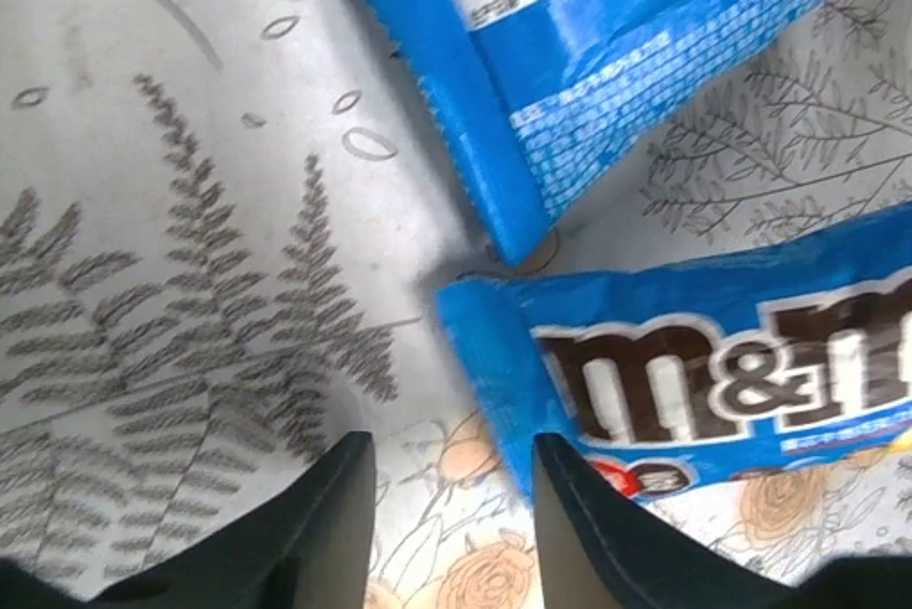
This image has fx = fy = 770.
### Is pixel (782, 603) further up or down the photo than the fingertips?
down

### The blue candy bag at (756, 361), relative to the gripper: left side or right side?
right

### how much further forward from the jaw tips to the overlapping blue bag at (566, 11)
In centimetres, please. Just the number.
3.7

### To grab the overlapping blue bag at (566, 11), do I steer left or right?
right

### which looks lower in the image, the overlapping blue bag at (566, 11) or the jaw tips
the jaw tips

